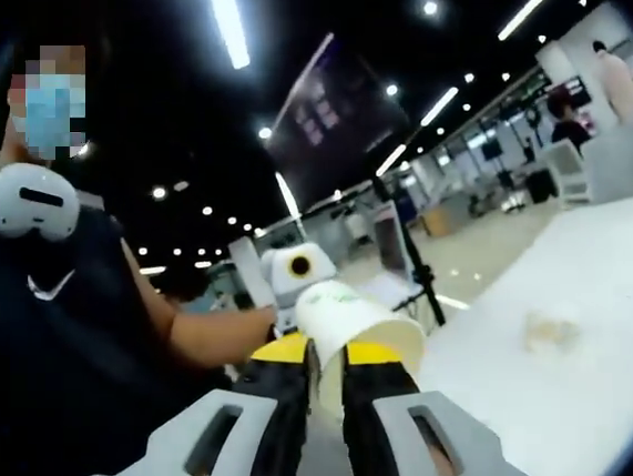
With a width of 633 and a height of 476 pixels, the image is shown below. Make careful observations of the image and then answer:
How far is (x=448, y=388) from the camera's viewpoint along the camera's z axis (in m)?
0.344

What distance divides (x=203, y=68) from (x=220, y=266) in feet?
16.903

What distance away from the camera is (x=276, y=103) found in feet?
7.953

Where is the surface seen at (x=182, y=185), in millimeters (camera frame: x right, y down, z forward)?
(-1791, -686, 2717)

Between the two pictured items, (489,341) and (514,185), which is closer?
(489,341)

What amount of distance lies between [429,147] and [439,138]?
1.148 ft

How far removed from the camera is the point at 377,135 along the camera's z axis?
52.1 cm

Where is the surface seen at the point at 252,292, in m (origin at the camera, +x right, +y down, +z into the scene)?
(-1.674, 1.414, 5.860)

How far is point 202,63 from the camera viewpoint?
1.433 m

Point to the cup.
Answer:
(356,336)

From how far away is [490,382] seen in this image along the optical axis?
284 millimetres

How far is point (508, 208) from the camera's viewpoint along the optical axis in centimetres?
361.0

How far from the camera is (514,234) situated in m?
2.578

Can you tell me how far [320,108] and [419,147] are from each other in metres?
5.409

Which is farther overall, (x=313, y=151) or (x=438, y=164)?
(x=438, y=164)

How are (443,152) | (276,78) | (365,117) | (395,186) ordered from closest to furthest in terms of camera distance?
(365,117), (276,78), (443,152), (395,186)

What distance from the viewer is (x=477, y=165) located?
169.95 inches

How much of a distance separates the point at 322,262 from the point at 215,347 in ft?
0.823
